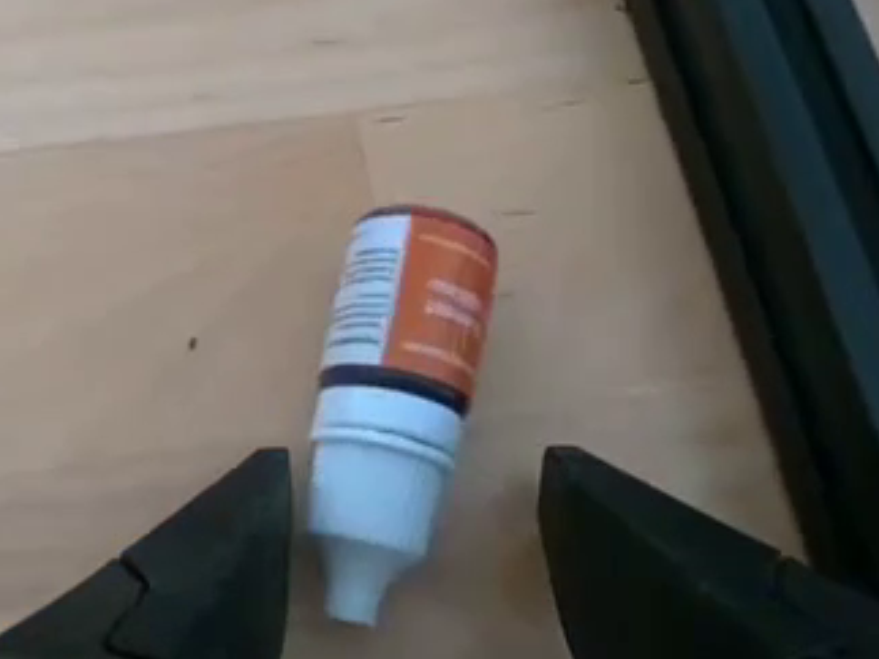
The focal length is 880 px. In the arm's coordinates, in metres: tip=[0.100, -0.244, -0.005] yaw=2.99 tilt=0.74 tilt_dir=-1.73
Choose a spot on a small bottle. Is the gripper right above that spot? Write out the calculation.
Small bottle: at (401, 390)
Going straight down, the gripper lands at: (412, 482)
Gap right in the picture ≈ -0.002 m
Gap up in the picture ≈ 0.009 m
Picture right, in the arm's axes = (cos(yaw), sin(yaw)) = (cos(2.99), sin(2.99)) = (-0.989, 0.151)
Picture up, in the arm's axes = (-sin(yaw), cos(yaw)) = (-0.151, -0.989)
Move = gap right × picture right + gap up × picture up = -0.002 × (-0.989, 0.151) + 0.009 × (-0.151, -0.989) = (0.001, -0.009) m
Goal = tip + move = (0.100, -0.244) + (0.001, -0.009) = (0.101, -0.253) m
Length of the move = √(0.001² + (-0.009)²) = 0.009 m
Lined up (within 0.02 m)? 0.009 < 0.02, so yes
